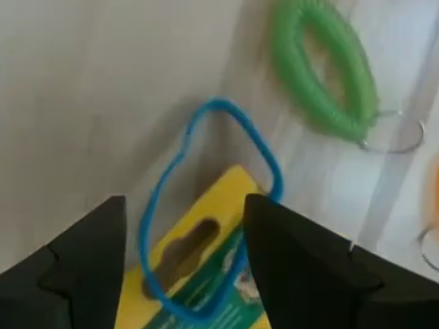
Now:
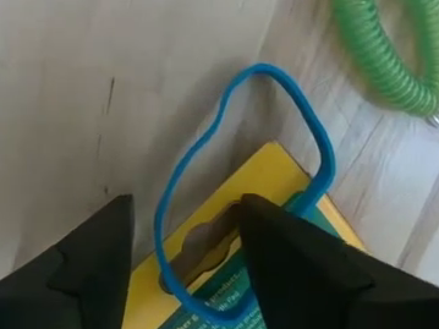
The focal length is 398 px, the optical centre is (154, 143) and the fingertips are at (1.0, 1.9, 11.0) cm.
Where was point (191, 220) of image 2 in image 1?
[169, 235]
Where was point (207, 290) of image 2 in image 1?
[183, 294]
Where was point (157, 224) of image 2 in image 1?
[141, 238]
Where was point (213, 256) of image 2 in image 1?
[187, 264]
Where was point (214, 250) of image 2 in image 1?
[187, 259]
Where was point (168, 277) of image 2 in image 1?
[151, 283]
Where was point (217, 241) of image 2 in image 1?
[189, 252]
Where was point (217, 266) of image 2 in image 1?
[190, 273]
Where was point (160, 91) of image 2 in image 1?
[136, 119]
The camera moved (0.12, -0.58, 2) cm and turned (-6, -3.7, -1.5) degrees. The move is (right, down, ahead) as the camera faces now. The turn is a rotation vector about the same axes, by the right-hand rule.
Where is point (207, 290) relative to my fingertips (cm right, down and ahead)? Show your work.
Same point in image 1: (183, 294)
Lens distortion: small
With the camera's turn undone = (183, 294) rotated by (6, 3.7, 1.5) degrees = (204, 250)
Disparity in y = 250 − 290 = -40 px
Pixels from centre = 250 − 143 = 107 px
Depth = (focal length × move down − pixels from centre × move ahead) / disparity = (398 × (-0.58) − 107 × 2) / (-40) = (-230.84 − 214) / (-40) = -444.84 / (-40) = 11.1 cm
Right of the camera = (x − centre x) × depth / focal length = (207 − 154) × 11.1 / 398 = 1.5 cm
Down from the camera = (y − centre y) × depth / focal length = (290 − 143) × 11.1 / 398 = 4.1 cm
From the fingertips = (right, down, depth) − fingertips = (1.5, 4.1, 11.1) − (1.0, 1.9, 11.0) = (0.5, 2.2, 0.1) cm
If I closed now, would that point be between the fingertips? no
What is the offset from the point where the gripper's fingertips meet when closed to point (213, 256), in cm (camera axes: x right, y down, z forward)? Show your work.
Same point in image 1: (187, 264)
Lens distortion: small
With the camera's turn undone = (187, 264) rotated by (6, 3.7, 1.5) degrees = (209, 222)
Disparity in y = 222 − 256 = -34 px
Pixels from centre = 222 − 143 = 79 px
Depth = (focal length × move down − pixels from centre × move ahead) / disparity = (398 × (-0.58) − 79 × 2) / (-34) = (-230.84 − 158) / (-34) = -388.84 / (-34) = 11.4 cm
Right of the camera = (x − centre x) × depth / focal length = (213 − 154) × 11.4 / 398 = 1.7 cm
Down from the camera = (y − centre y) × depth / focal length = (256 − 143) × 11.4 / 398 = 3.2 cm
From the fingertips = (right, down, depth) − fingertips = (1.7, 3.2, 11.4) − (1.0, 1.9, 11.0) = (0.7, 1.3, 0.4) cm
If I closed now, would that point be between the fingertips? maybe
